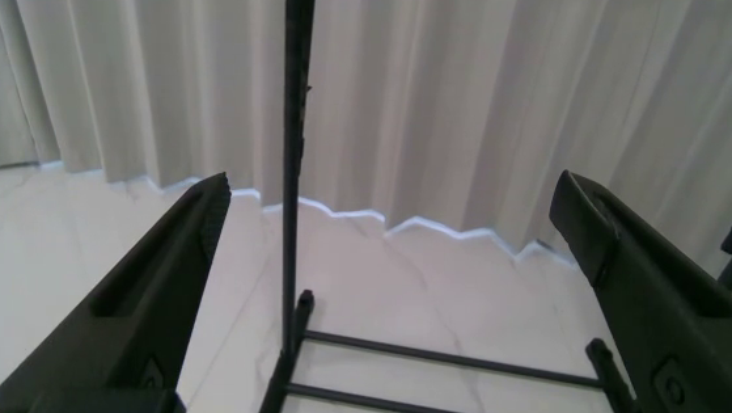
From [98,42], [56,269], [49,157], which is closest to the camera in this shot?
[56,269]

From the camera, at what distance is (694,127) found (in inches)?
44.46

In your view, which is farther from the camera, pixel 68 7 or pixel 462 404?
pixel 68 7

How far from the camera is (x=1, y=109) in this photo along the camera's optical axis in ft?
4.350

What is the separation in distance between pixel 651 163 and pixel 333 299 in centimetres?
96.8

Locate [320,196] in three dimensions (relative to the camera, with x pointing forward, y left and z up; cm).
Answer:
(142.4, 15.3, 3.5)

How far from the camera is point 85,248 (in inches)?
43.66

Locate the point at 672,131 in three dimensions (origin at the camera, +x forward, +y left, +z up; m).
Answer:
(1.146, -0.831, 0.203)

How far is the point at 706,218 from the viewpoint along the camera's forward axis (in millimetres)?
1267

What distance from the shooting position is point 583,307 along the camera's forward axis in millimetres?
1176

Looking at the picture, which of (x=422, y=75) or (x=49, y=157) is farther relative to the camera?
(x=49, y=157)

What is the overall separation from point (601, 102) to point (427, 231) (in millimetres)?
622

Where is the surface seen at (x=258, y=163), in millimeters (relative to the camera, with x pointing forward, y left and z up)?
(1356, 346, 139)

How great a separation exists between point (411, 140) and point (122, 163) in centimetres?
96.3

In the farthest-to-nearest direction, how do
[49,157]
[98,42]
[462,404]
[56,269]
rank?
[49,157] > [98,42] > [56,269] > [462,404]

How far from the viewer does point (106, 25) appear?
3.935ft

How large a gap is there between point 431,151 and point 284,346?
73.4 cm

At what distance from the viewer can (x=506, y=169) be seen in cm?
129.5

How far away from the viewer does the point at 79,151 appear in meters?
1.391

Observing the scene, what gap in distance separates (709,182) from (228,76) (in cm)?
143.7

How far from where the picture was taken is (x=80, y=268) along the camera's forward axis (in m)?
1.047

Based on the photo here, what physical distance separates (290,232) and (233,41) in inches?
31.37
